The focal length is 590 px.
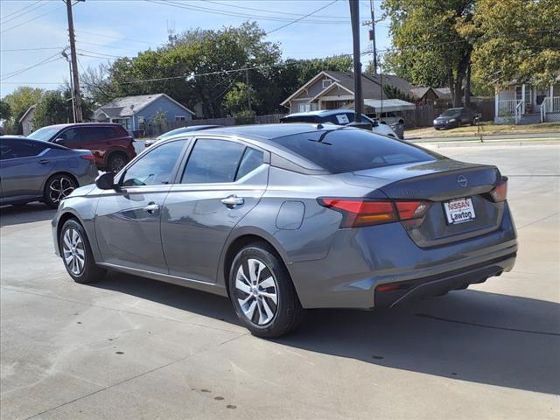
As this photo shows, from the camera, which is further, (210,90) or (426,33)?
(210,90)

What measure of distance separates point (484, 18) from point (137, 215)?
3947 cm

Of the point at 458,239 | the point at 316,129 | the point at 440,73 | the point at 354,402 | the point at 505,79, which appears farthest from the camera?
the point at 440,73

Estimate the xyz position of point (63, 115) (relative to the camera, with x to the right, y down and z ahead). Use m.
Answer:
(-23.73, -10.40, 64.62)

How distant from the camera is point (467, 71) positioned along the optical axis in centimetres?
4988

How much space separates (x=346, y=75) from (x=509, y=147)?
3931 cm

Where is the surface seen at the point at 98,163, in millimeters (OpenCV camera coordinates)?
(-5397, -1392, 17531)

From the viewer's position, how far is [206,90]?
78.9 metres

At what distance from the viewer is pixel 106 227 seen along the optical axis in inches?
241

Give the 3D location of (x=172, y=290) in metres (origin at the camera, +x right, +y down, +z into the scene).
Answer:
(-1.16, 0.86, 6.36)

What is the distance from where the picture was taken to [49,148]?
12602 millimetres

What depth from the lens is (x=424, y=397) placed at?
357cm

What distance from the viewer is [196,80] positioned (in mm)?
78000

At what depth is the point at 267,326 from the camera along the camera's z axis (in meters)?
4.59

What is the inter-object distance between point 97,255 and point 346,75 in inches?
2224

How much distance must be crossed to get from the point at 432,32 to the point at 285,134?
4412 centimetres

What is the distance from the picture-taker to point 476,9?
43094 millimetres

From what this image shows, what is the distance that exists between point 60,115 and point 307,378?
66.0 metres

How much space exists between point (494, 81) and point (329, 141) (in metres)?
38.5

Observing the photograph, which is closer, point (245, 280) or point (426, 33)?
point (245, 280)

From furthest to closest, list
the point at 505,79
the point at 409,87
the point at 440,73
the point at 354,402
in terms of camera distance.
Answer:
1. the point at 409,87
2. the point at 440,73
3. the point at 505,79
4. the point at 354,402

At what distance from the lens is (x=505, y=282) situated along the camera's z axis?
5852 millimetres

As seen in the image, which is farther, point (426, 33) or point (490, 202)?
point (426, 33)
